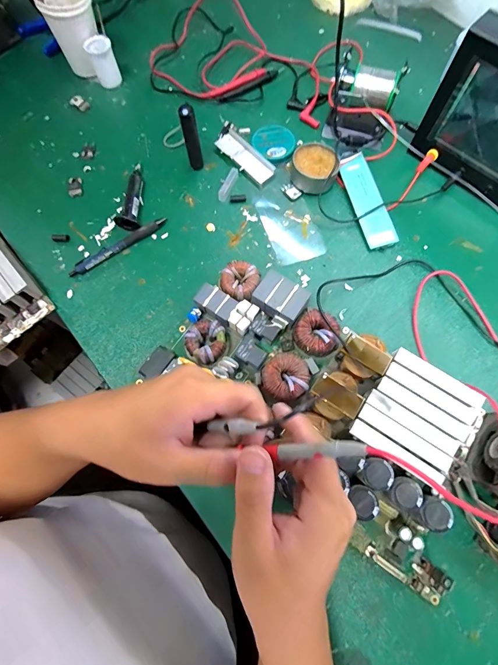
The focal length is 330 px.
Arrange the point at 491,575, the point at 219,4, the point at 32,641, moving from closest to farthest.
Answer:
the point at 32,641
the point at 491,575
the point at 219,4

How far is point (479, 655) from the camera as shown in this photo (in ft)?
0.937

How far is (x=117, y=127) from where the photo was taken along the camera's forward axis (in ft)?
1.628

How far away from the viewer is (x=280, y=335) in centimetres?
38.6

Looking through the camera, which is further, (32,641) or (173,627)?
(173,627)

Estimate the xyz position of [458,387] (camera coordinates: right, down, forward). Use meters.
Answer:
(0.220, 0.057, 0.331)

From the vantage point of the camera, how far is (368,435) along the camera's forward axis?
0.325m

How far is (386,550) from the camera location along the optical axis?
31.1cm

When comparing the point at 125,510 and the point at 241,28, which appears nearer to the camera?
the point at 125,510

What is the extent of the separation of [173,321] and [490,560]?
1.366 feet

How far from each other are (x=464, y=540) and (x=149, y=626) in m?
0.303

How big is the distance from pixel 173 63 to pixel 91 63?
4.88 inches

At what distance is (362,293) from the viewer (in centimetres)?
40.6

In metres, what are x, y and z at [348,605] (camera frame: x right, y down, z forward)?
(0.096, 0.261, 0.303)

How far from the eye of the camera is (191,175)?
469 mm

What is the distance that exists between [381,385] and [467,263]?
220mm

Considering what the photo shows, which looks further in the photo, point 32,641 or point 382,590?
point 382,590

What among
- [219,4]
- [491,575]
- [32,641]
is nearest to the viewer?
[32,641]

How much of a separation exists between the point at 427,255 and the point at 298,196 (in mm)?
190

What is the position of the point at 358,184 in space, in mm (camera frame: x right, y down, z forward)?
(150, -201, 443)

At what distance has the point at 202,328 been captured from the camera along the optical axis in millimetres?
371

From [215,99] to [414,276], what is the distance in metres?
0.405

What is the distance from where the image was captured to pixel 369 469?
30.9cm
